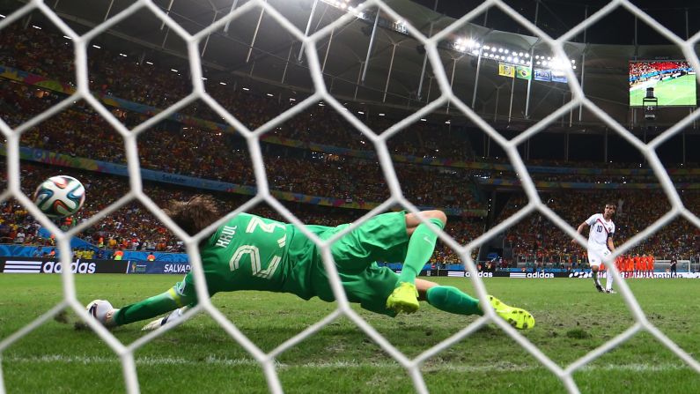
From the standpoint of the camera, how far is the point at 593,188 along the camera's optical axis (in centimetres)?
2825

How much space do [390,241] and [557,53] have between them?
1.53 m

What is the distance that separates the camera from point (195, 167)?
21.6 meters

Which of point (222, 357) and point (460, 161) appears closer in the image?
point (222, 357)

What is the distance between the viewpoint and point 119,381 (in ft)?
6.50

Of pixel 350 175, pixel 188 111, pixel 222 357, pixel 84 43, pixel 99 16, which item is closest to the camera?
pixel 84 43

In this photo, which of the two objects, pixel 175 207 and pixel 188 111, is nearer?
pixel 175 207

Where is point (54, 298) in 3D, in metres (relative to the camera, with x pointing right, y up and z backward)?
(-3.29, -1.13, -5.88)

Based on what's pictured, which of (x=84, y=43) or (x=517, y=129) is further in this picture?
(x=517, y=129)

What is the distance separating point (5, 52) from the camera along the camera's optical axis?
17.5m

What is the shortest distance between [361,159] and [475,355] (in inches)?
920

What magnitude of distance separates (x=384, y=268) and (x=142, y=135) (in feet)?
64.4

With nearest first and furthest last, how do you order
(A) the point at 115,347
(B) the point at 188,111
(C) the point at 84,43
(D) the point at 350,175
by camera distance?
(A) the point at 115,347 < (C) the point at 84,43 < (B) the point at 188,111 < (D) the point at 350,175

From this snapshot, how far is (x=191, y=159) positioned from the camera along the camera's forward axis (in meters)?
21.7

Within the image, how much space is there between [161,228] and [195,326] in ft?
48.9

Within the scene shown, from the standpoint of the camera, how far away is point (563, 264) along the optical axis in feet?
70.4

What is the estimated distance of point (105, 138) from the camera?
1944 centimetres

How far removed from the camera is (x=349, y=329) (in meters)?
3.49

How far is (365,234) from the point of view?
288 centimetres

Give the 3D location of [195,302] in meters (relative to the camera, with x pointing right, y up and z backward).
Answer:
(-0.92, -0.63, -3.13)

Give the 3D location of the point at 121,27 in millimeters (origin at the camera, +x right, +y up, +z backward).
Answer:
(-8027, 5928, -18500)

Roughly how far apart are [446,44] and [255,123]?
874 centimetres

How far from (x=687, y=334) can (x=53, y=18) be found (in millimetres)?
3840
